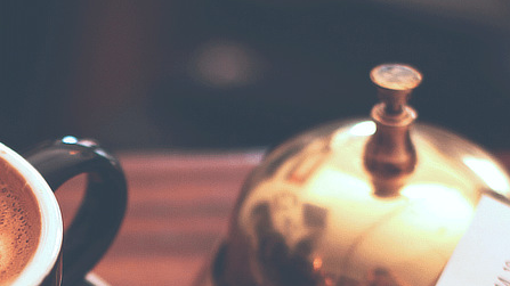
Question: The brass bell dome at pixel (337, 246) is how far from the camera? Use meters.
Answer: 0.31 m.

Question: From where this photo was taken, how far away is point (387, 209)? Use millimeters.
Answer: 310 mm.

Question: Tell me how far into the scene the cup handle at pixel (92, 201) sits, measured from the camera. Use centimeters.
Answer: 33 cm.

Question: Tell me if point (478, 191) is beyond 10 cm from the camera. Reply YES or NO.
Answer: YES.

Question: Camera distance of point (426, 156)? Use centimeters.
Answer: 32 cm.

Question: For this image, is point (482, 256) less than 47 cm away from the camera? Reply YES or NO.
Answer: YES.

